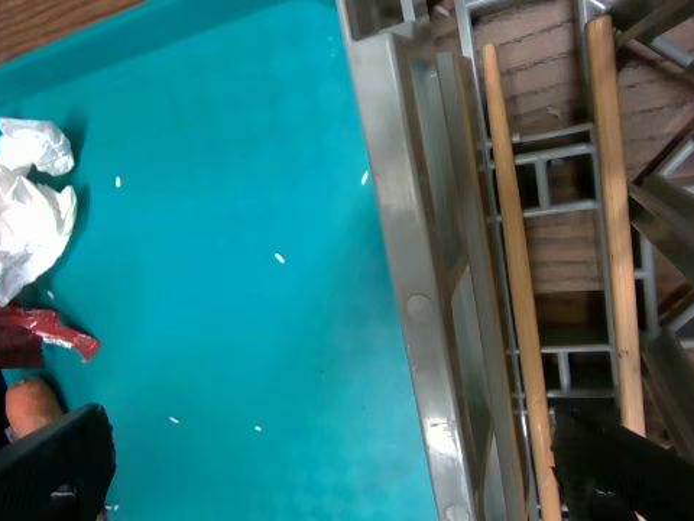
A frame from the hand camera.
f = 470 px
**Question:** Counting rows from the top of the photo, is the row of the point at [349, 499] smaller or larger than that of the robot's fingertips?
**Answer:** larger

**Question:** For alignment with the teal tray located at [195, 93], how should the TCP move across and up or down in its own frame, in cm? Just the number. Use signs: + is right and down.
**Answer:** -6, -5

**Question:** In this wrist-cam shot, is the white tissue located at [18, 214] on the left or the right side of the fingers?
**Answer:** left

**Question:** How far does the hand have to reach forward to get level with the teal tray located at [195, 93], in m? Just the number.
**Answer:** 0.15

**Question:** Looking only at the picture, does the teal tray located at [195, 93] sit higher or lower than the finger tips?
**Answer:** higher

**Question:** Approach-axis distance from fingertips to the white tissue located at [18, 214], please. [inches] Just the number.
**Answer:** 6

